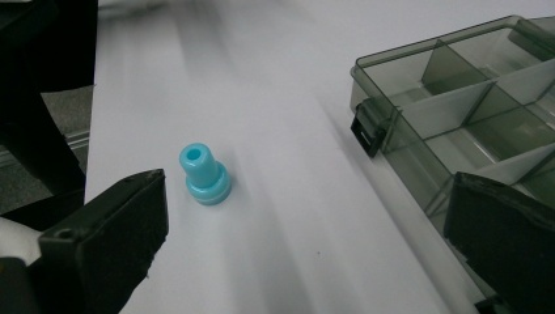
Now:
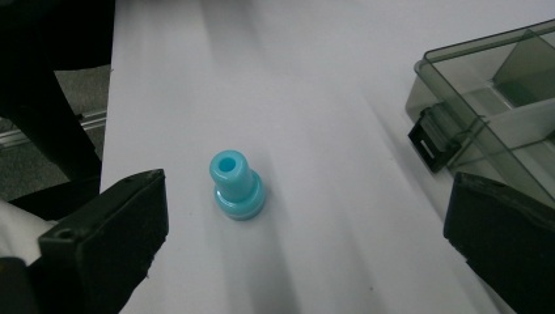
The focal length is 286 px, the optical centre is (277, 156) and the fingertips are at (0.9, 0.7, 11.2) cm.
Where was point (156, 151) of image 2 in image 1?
[138, 154]
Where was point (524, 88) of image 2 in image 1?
[446, 87]
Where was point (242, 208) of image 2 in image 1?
[209, 193]
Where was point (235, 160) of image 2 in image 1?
[200, 151]
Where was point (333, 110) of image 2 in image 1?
[289, 111]
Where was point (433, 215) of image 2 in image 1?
[372, 193]
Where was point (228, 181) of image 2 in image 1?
[195, 167]
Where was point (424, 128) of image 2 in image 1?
[360, 121]
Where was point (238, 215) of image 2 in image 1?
[206, 199]
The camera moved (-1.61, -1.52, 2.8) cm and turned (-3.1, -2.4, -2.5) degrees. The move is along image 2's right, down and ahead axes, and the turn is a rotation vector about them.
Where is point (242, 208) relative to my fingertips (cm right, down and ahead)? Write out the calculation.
In image 1: (209, 193)
Lens distortion: small
With the camera's turn undone = (209, 193) rotated by (3.1, 2.4, 2.5) degrees = (221, 174)
Disparity in y = 174 - 208 = -34 px
Pixels from centre = 174 - 156 = 18 px
Depth = (focal length * move down - pixels from centre * move ahead) / disparity = (286 * (-1.52) - 18 * 2.8) / (-34) = (-434.72 - 50.4) / (-34) = -485.12 / (-34) = 14.3 cm
Right of the camera = (x - centre x) * depth / focal length = (242 - 277) * 14.3 / 286 = -1.8 cm
Down from the camera = (y - centre y) * depth / focal length = (208 - 156) * 14.3 / 286 = 2.6 cm
From the fingertips = (right, down, depth) - fingertips = (-1.8, 2.6, 14.3) - (0.9, 0.7, 11.2) = (-2.7, 1.9, 3.1) cm
Would closing now pinch that exact spot? no
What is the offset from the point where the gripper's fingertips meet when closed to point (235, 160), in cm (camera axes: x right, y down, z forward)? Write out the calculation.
In image 1: (200, 151)
Lens distortion: small
With the camera's turn undone = (200, 151) rotated by (3.1, 2.4, 2.5) degrees = (213, 133)
Disparity in y = 133 - 160 = -27 px
Pixels from centre = 133 - 156 = -23 px
Depth = (focal length * move down - pixels from centre * move ahead) / disparity = (286 * (-1.52) - (-23) * 2.8) / (-27) = (-434.72 - (-64.4)) / (-27) = -370.32 / (-27) = 13.7 cm
Right of the camera = (x - centre x) * depth / focal length = (235 - 277) * 13.7 / 286 = -2.0 cm
Down from the camera = (y - centre y) * depth / focal length = (160 - 156) * 13.7 / 286 = 0.2 cm
From the fingertips = (right, down, depth) - fingertips = (-2.0, 0.2, 13.7) - (0.9, 0.7, 11.2) = (-2.9, -0.5, 2.5) cm
Would closing now pinch that exact spot? no
